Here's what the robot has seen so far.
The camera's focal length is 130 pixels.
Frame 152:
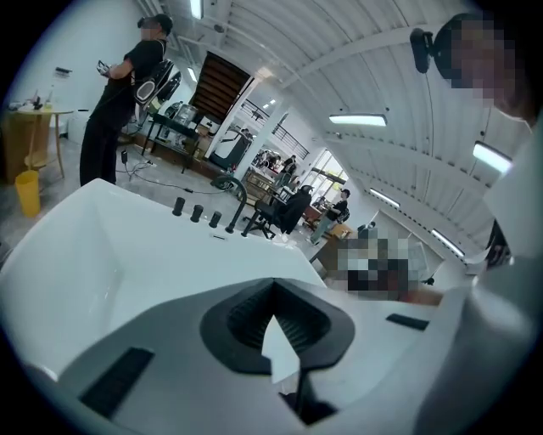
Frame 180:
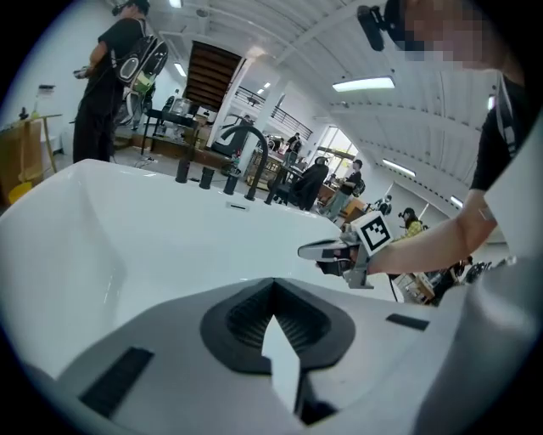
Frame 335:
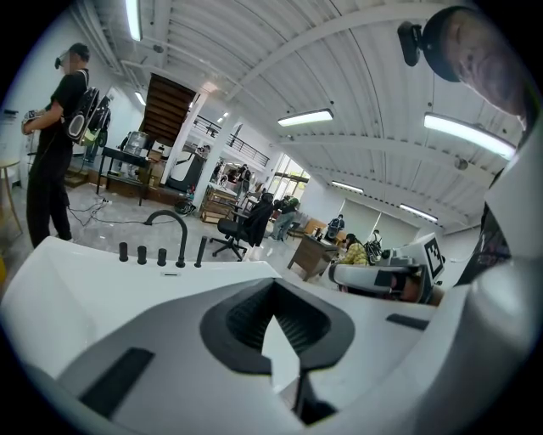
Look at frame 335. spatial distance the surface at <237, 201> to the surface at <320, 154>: 8.8 feet
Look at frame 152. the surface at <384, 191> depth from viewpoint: 10.9 feet
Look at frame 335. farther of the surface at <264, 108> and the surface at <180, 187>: the surface at <180, 187>
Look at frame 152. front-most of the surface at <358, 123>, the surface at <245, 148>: the surface at <358, 123>
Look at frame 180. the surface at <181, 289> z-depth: 1.5 feet
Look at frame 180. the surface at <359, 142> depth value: 11.6 feet
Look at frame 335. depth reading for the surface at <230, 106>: 7.6 feet
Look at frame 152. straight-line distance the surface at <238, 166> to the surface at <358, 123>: 8.7 feet
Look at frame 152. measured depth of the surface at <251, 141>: 9.9 feet
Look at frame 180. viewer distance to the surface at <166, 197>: 1.3 feet
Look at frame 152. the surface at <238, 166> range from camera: 9.7 feet
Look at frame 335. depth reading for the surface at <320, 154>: 11.0 feet
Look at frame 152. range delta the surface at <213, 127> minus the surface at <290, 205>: 3.1 feet
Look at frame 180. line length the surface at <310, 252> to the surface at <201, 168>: 9.0 feet
